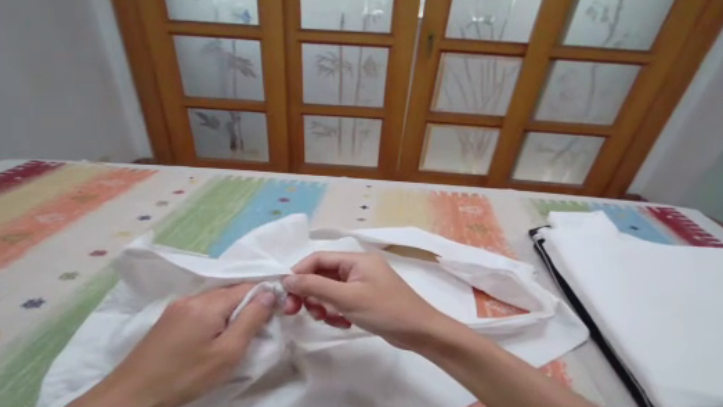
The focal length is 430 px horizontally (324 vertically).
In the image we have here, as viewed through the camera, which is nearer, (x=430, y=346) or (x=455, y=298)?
(x=430, y=346)

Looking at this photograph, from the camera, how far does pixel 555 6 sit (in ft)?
6.022

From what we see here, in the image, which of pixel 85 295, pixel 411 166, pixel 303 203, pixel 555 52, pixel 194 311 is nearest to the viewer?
pixel 194 311

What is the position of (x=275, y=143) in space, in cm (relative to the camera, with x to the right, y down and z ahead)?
(-46.6, -42.8, 237.5)

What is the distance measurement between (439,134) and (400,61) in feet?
1.735

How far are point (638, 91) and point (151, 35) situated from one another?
2263mm

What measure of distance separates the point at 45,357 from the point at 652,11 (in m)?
2.401

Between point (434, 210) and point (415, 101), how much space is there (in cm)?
155.6

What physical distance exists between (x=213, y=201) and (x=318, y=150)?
168.0cm

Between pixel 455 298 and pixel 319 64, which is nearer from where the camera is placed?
pixel 455 298

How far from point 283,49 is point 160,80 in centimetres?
63.0

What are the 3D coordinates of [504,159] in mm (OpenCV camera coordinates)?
(771, -309, 2327)

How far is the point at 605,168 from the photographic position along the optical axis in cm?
233.9

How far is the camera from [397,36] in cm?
194.7

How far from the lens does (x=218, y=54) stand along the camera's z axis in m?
2.073

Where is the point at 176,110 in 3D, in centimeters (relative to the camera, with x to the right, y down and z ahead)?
(-94.3, -62.8, 225.1)

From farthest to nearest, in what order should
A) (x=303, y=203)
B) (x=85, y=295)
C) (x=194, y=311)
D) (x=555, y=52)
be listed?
(x=555, y=52), (x=303, y=203), (x=85, y=295), (x=194, y=311)

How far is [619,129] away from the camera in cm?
211.6

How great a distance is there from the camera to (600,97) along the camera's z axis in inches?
81.73

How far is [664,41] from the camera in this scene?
1842 mm

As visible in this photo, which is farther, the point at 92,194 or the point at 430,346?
the point at 92,194

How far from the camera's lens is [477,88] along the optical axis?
2103 millimetres

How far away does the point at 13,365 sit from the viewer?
0.405 m
